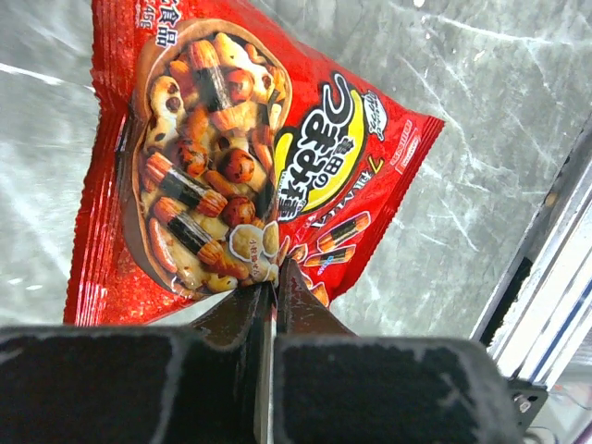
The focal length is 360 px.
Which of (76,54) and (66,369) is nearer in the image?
(66,369)

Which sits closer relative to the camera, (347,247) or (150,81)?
(150,81)

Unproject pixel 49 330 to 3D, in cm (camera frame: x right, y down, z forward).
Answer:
(-2.3, 1.0, 3.4)

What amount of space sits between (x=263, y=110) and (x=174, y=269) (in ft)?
0.16

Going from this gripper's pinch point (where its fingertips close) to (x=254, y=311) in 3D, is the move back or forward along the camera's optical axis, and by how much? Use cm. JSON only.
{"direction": "back", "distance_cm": 6.0}

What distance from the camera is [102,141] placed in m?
0.09

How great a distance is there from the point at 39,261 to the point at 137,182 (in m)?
0.14

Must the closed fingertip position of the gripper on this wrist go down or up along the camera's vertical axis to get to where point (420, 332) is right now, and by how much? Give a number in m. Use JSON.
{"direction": "down", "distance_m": 0.061}

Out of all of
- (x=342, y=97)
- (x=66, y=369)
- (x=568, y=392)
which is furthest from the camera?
(x=568, y=392)

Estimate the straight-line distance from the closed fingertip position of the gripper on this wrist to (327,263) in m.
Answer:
0.01

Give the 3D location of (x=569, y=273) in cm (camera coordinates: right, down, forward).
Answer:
(20.9, 3.7, 27.3)

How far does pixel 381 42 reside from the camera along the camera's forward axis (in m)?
0.18

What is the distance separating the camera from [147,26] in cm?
8.8

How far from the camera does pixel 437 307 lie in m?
0.26

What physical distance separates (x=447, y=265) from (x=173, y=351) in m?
0.24

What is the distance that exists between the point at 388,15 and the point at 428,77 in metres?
0.04

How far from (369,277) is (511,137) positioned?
0.12 meters

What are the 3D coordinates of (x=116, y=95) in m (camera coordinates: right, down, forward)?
(-0.046, -0.033, 0.092)

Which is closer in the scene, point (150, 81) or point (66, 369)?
point (66, 369)

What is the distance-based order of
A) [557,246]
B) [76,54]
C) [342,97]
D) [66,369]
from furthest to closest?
[557,246] → [76,54] → [342,97] → [66,369]

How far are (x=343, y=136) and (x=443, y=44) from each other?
11.1 centimetres

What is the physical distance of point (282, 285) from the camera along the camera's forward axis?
0.363ft

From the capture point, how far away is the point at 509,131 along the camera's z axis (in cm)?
21.6

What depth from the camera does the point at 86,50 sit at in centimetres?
15.8

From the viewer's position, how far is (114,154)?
0.09m

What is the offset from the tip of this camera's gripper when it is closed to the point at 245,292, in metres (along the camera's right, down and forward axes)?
(-0.015, 0.001, -0.046)

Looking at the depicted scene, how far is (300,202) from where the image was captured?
0.13 m
